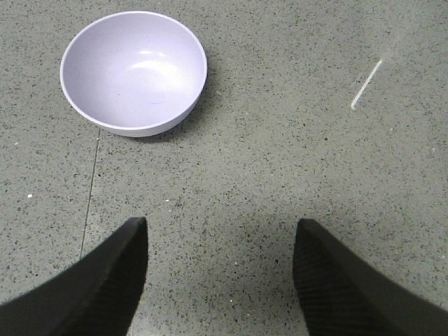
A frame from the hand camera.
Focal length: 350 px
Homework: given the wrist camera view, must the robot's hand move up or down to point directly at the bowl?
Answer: Up
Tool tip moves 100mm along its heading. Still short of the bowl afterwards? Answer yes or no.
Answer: Yes
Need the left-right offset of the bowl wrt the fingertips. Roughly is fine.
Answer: Left 91mm
